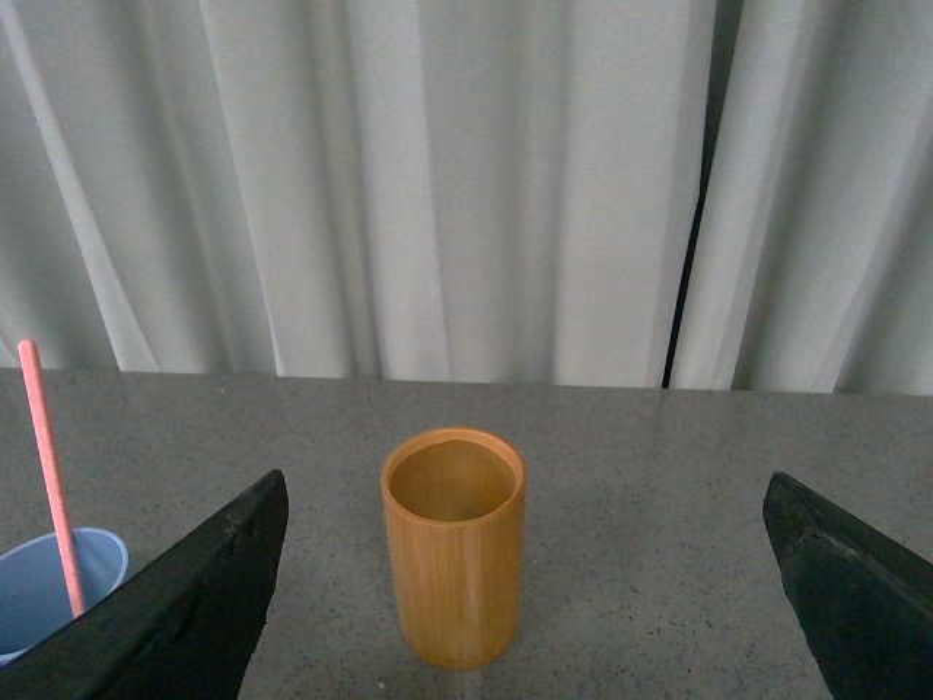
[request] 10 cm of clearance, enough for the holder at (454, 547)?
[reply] Yep
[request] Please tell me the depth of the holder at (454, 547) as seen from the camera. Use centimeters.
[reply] 29.8 cm
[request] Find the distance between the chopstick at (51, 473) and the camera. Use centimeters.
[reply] 31.4 cm
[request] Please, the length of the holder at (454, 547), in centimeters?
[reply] 14.9 cm
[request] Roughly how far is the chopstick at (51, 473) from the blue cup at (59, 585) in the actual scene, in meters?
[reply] 0.069 m
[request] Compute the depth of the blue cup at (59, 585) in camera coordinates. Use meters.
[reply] 0.328 m
